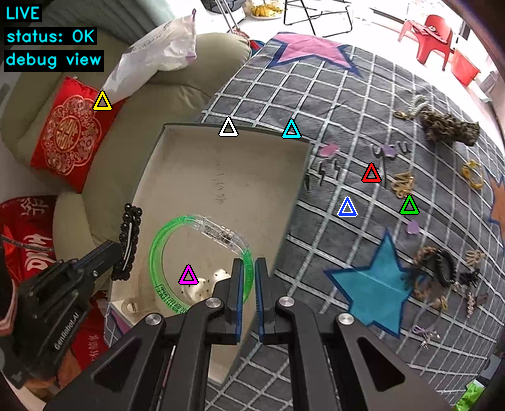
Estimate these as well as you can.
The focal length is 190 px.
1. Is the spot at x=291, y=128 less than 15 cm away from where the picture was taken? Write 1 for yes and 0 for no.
0
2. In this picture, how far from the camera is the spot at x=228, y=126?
Roughly 21.2 cm from the viewpoint.
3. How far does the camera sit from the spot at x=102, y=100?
Roughly 43.3 cm from the viewpoint.
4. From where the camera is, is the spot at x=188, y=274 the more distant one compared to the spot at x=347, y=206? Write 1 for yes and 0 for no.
1
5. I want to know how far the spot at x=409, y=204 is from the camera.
Roughly 17.1 cm from the viewpoint.
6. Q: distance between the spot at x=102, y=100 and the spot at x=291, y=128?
That's roughly 65.7 cm.
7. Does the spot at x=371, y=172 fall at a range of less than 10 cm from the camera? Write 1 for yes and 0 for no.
0
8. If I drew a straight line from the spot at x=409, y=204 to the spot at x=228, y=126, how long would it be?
About 23.8 cm, straight-line.
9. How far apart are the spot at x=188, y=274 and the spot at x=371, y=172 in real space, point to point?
~25.3 cm
